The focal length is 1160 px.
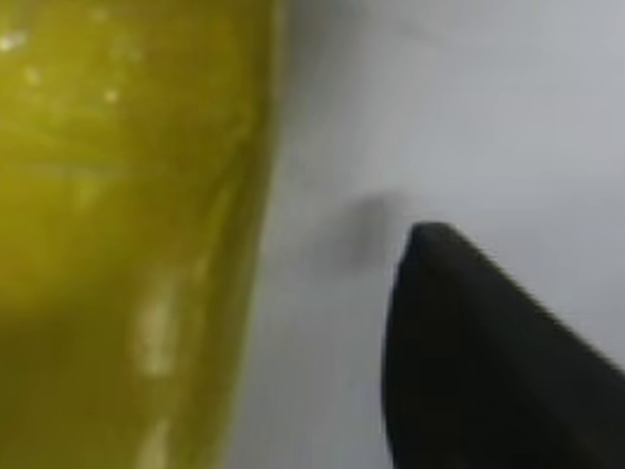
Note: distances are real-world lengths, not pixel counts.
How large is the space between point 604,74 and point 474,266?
3.9 centimetres

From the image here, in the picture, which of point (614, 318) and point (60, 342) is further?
point (614, 318)

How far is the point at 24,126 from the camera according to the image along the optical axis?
0.099 meters

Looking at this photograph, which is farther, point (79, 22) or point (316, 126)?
point (316, 126)

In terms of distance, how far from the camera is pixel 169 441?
11.1cm

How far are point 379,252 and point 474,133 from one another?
2.0 cm

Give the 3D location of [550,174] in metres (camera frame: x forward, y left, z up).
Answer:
(0.147, -0.029, 0.008)

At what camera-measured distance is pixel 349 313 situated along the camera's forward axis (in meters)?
0.156

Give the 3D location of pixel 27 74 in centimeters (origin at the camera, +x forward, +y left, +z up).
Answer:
(9.7, 2.4, 1.4)

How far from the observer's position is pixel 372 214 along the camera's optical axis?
0.149 m

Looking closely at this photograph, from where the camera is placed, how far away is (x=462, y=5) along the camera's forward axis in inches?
5.37

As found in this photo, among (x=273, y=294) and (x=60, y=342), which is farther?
(x=273, y=294)

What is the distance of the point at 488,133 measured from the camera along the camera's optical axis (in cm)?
14.4

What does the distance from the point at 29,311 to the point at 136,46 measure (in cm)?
2.7

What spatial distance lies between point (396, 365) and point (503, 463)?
26 millimetres

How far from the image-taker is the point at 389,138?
5.68 inches

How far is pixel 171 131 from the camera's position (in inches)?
3.98

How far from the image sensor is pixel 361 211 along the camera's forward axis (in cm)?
14.9

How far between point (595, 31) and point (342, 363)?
5.4cm

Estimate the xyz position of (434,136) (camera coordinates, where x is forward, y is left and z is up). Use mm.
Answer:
(144, -15, 12)
